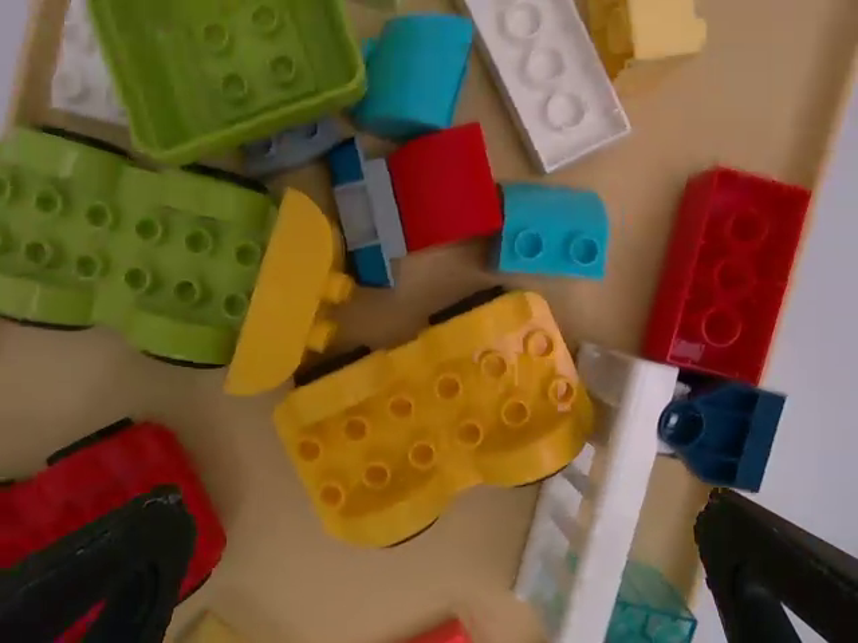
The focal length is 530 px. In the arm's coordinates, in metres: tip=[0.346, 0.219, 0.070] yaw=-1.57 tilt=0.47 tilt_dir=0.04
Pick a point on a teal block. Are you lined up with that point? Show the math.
Teal block: at (555, 227)
Where the gripper would land: (447, 436)
Error right in the image ≈ 0.034 m
Error up in the image ≈ 0.065 m
Image right, in the arm's axes = (cos(yaw), sin(yaw)) = (cos(-1.57), sin(-1.57)) = (0.001, -1.000)
Image up, in the arm's axes = (-sin(yaw), cos(yaw)) = (1.000, 0.001)
Move = error right × image right + error up × image up = 0.034 × (0.001, -1.000) + 0.065 × (1.000, 0.001) = (0.065, -0.034) m
Target = tip + move = (0.346, 0.219) + (0.065, -0.034) = (0.411, 0.185) m
Distance to move = √(0.065² + (-0.034)²) = 0.073 m
Lined up (within 0.02 m)? 0.073 ≥ 0.02, so no
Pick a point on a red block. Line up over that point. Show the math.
Red block: at (740, 221)
Where the gripper would land: (447, 436)
Error right in the image ≈ 0.095 m
Error up in the image ≈ 0.068 m
Image right, in the arm's axes = (cos(yaw), sin(yaw)) = (cos(-1.57), sin(-1.57)) = (0.001, -1.000)
Image up, in the arm's axes = (-sin(yaw), cos(yaw)) = (1.000, 0.001)
Move = error right × image right + error up × image up = 0.095 × (0.001, -1.000) + 0.068 × (1.000, 0.001) = (0.068, -0.095) m
Target = tip + move = (0.346, 0.219) + (0.068, -0.095) = (0.414, 0.124) m
Distance to move = √(0.068² + (-0.095)²) = 0.117 m
Already lined up (within 0.02 m)? 0.117 ≥ 0.02, so no
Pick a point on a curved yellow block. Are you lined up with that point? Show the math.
Curved yellow block: at (302, 280)
Where the gripper would land: (447, 436)
Error right in the image ≈ -0.042 m
Error up in the image ≈ 0.049 m
Image right, in the arm's axes = (cos(yaw), sin(yaw)) = (cos(-1.57), sin(-1.57)) = (0.001, -1.000)
Image up, in the arm's axes = (-sin(yaw), cos(yaw)) = (1.000, 0.001)
Move = error right × image right + error up × image up = -0.042 × (0.001, -1.000) + 0.049 × (1.000, 0.001) = (0.049, 0.042) m
Target = tip + move = (0.346, 0.219) + (0.049, 0.042) = (0.395, 0.261) m
Distance to move = √(0.049² + 0.042²) = 0.065 m
Lined up (within 0.02 m)? 0.065 ≥ 0.02, so no
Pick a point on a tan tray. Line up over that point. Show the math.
Tan tray: at (748, 106)
Where the gripper would land: (447, 436)
Error right in the image ≈ 0.109 m
Error up in the image ≈ 0.113 m
Image right, in the arm's axes = (cos(yaw), sin(yaw)) = (cos(-1.57), sin(-1.57)) = (0.001, -1.000)
Image up, in the arm's axes = (-sin(yaw), cos(yaw)) = (1.000, 0.001)
Move = error right × image right + error up × image up = 0.109 × (0.001, -1.000) + 0.113 × (1.000, 0.001) = (0.113, -0.109) m
Target = tip + move = (0.346, 0.219) + (0.113, -0.109) = (0.459, 0.110) m
Distance to move = √(0.113² + (-0.109)²) = 0.157 m
Already lined up (within 0.02 m)? 0.157 ≥ 0.02, so no
